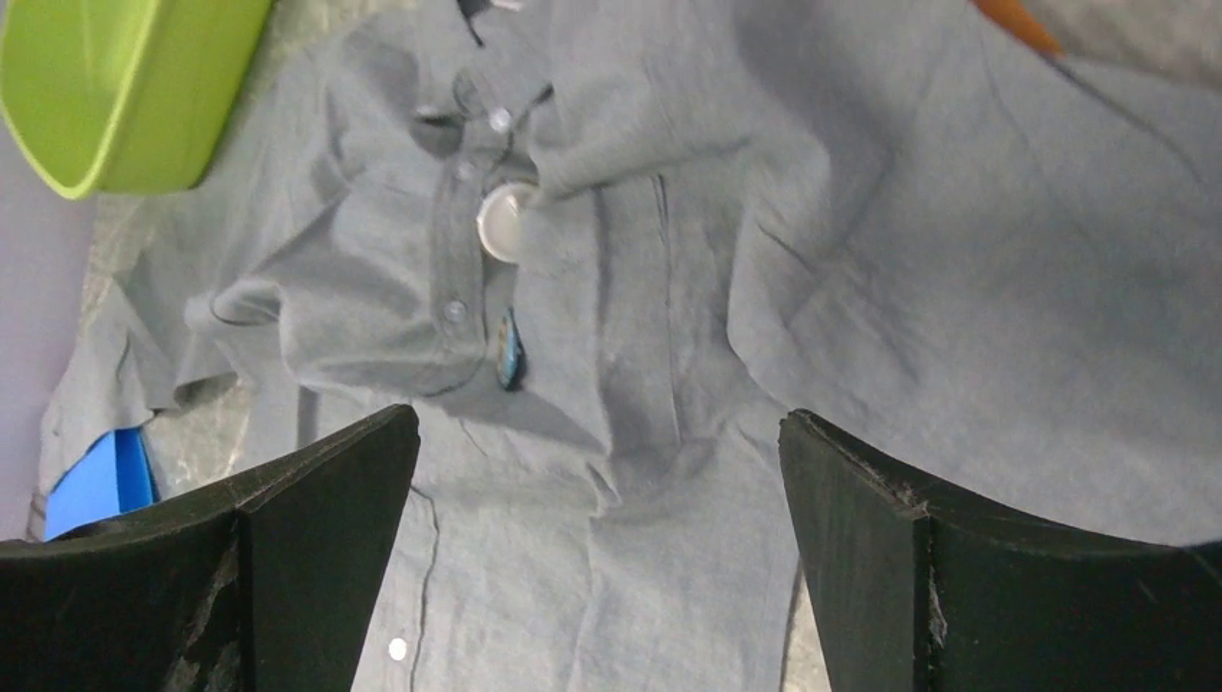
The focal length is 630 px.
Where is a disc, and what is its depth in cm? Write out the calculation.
Pixel: (502, 225)
Edges: (494, 257), (510, 184)
Size in pixels = √((510 − 494)² + (257 − 184)²) = 75 px
Real size ≈ 3.6 cm
Distance from the camera = focal length × real size ÷ size in pixels = 630 × 3.6 ÷ 75 = 30.2 cm
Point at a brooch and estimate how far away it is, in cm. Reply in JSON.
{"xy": [512, 351], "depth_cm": 31.2}
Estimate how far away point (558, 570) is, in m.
0.32
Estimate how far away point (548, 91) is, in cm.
30.6
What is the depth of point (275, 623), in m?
0.09
